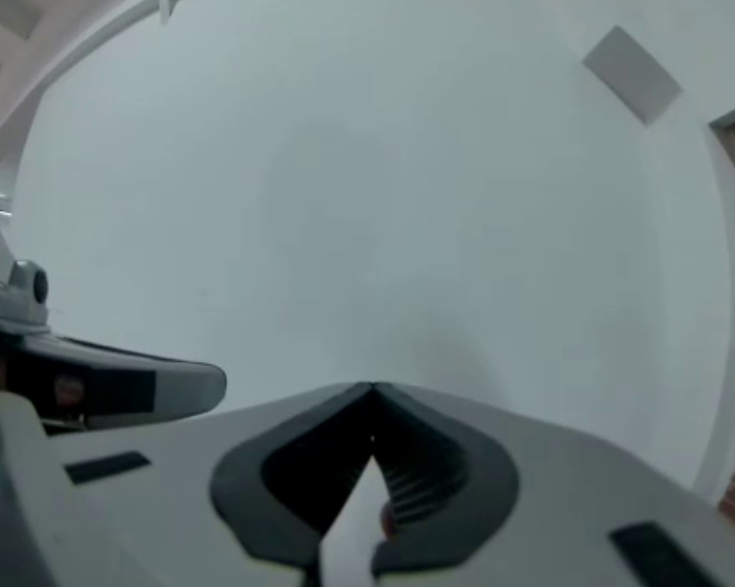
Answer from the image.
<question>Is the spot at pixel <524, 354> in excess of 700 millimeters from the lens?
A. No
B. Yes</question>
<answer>A.</answer>
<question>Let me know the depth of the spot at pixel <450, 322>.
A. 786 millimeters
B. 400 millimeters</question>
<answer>B.</answer>
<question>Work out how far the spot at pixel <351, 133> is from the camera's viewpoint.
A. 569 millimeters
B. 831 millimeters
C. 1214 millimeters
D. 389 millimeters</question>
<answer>D.</answer>
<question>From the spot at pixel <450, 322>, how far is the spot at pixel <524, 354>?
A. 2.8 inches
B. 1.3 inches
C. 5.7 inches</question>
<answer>C.</answer>
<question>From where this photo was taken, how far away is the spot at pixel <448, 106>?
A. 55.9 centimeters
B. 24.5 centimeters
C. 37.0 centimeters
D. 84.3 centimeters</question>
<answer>C.</answer>
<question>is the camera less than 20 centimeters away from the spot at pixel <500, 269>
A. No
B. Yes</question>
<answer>A.</answer>
